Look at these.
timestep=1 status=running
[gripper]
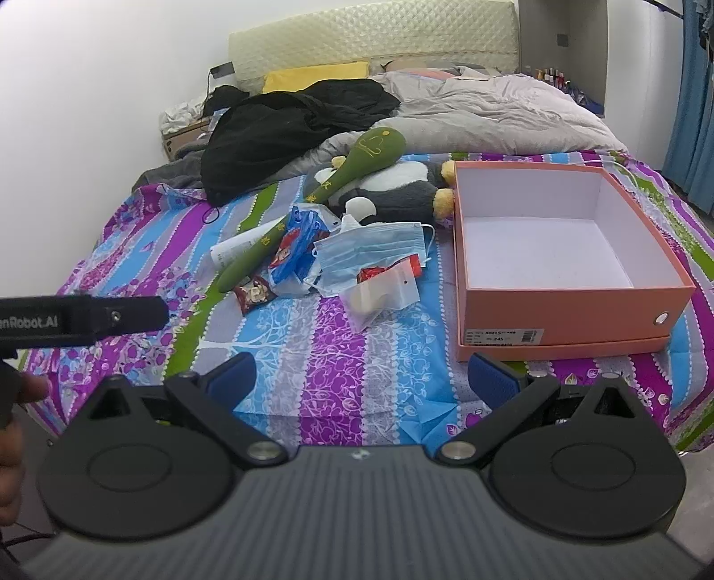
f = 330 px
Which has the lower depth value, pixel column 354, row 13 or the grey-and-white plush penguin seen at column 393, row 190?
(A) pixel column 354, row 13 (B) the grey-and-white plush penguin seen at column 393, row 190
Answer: B
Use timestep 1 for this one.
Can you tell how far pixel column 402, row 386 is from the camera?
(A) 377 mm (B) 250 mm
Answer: A
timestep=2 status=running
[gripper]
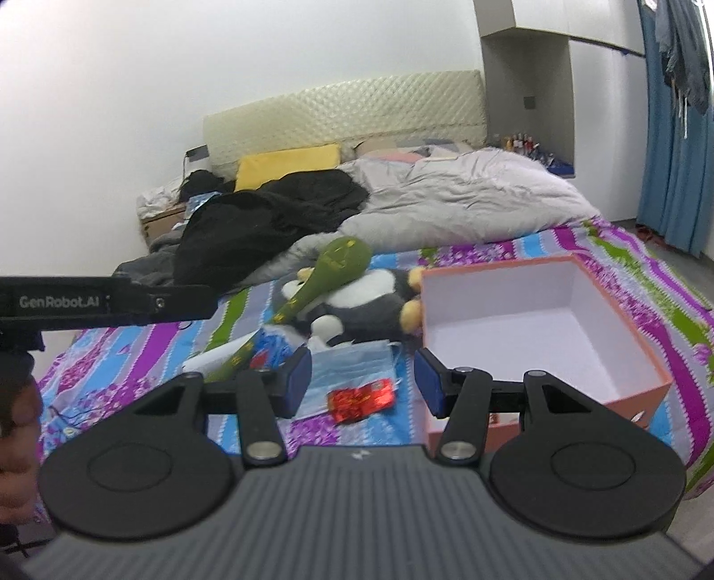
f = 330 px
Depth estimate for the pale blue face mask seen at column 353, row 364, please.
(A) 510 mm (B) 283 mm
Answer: A
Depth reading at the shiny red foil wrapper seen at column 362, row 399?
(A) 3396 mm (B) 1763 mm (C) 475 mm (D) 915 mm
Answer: C
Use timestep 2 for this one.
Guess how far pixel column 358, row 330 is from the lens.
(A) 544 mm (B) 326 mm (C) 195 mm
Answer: A
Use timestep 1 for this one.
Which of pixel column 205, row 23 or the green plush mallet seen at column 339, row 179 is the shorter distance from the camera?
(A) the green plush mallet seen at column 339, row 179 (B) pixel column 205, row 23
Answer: A
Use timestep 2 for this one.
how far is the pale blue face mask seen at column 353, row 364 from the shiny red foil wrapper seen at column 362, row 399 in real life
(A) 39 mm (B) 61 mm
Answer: B
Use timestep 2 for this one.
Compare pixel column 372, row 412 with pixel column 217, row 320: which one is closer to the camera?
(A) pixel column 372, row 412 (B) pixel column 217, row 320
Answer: A
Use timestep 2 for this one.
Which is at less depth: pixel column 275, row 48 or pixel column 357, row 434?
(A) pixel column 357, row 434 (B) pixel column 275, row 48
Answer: A
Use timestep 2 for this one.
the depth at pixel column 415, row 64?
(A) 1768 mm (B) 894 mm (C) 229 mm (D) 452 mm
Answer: A
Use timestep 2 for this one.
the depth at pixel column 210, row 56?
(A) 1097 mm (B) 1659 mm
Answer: B
